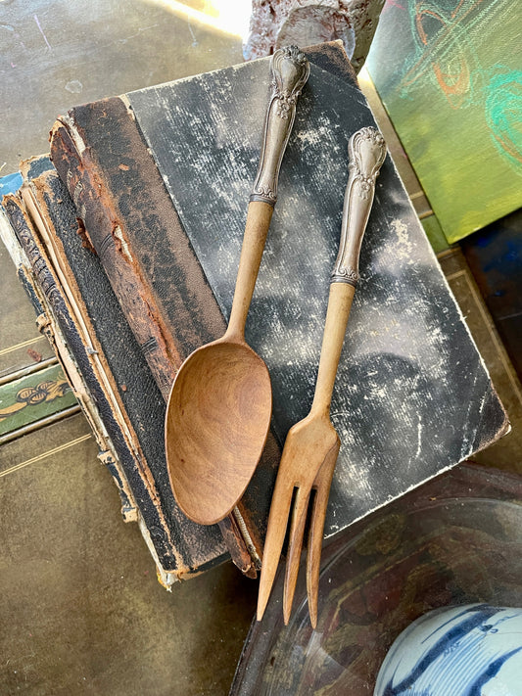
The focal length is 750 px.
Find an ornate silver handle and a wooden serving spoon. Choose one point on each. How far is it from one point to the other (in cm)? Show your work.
Ornate silver handle: at (279, 118), depth ≈ 44.4 cm
Wooden serving spoon: at (228, 363), depth ≈ 41.9 cm
Difference across the image ≈ 14.7 cm
Depth difference = 44.4 − 41.9 = 2.5 cm
Straight-line distance = √(difference across the image² + depth difference²) = √(14.7² + 2.5²) = 14.9 cm
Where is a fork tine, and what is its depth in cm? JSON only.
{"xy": [318, 531], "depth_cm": 41.3}
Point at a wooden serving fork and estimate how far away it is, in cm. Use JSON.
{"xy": [316, 425], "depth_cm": 42.0}
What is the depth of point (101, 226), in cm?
43.6
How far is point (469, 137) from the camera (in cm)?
57.0
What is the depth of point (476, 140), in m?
0.565
